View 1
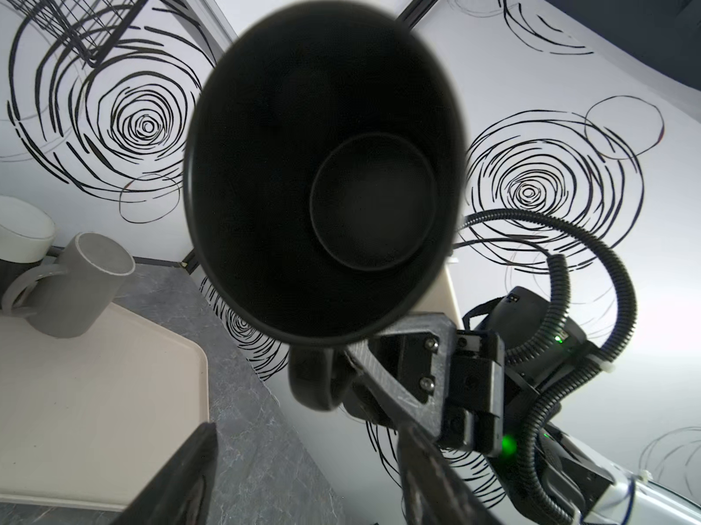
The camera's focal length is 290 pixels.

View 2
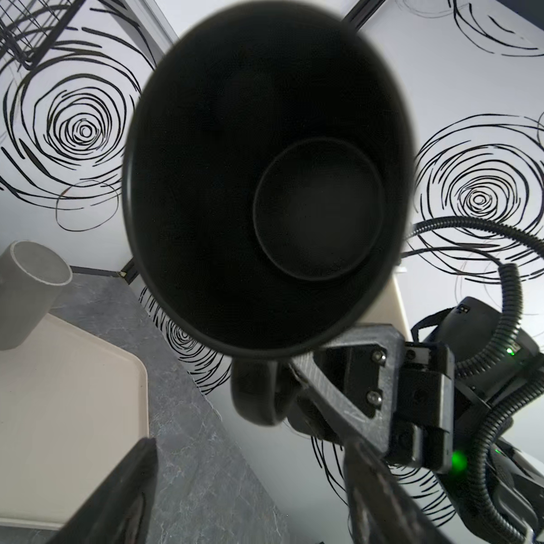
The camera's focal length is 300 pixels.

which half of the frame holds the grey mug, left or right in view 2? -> left
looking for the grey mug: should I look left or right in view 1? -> left
